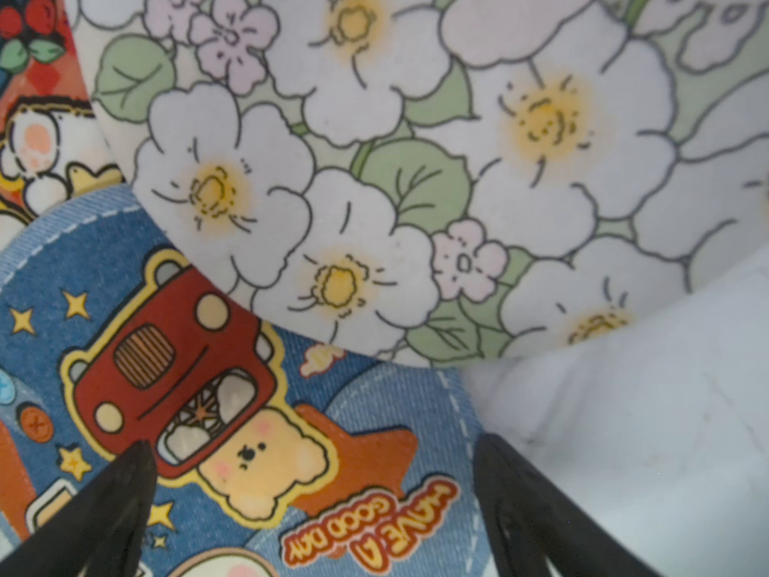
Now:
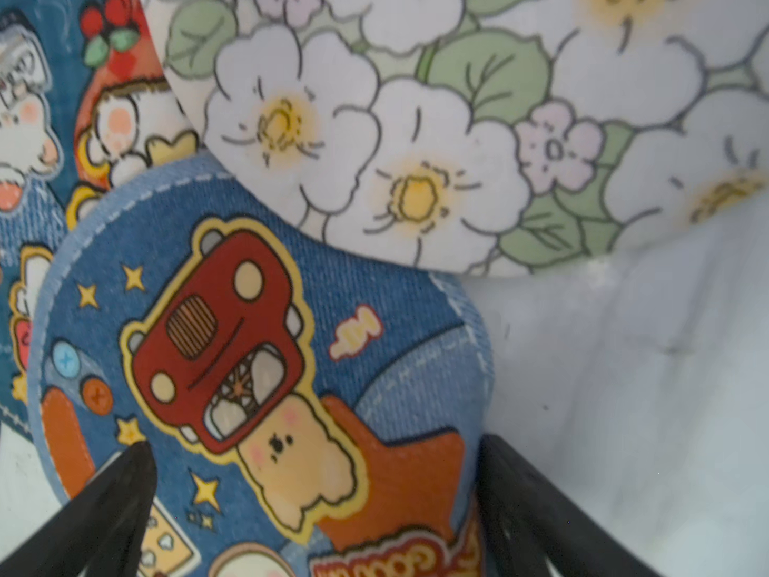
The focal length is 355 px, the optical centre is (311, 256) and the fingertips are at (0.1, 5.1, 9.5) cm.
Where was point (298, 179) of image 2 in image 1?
[229, 249]
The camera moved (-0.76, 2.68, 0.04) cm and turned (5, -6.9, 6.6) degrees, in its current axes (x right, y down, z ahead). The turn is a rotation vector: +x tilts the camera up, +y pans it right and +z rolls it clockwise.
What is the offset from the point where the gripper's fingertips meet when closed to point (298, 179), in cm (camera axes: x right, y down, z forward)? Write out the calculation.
Match in image 1: (229, 249)
Lens distortion: small
With the camera's turn undone = (229, 249) rotated by (-5, 6.9, -6.6) degrees = (274, 287)
Disparity in y = 287 - 179 = 108 px
Pixels from centre = 287 - 256 = 31 px
Depth = (focal length * move down - pixels from centre * move ahead) / disparity = (355 * 2.68 - 31 * 0.04) / 108 = (951.4 - 1.24) / 108 = 950.16 / 108 = 8.8 cm
Right of the camera = (x - centre x) * depth / focal length = (298 - 311) * 8.8 / 355 = -0.3 cm
Down from the camera = (y - centre y) * depth / focal length = (179 - 256) * 8.8 / 355 = -1.9 cm
Offset = (right, down, depth) - fingertips = (-0.3, -1.9, 8.8) - (0.1, 5.1, 9.5) = (-0.4, -7.0, -0.7) cm
Would the fingertips close on that exact spot? no
